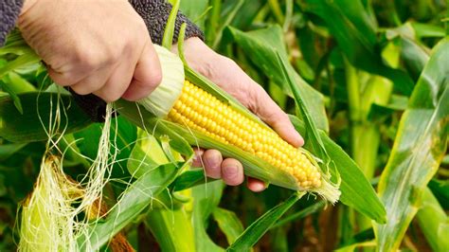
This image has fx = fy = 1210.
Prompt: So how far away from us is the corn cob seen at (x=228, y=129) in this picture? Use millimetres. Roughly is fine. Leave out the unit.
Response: 945

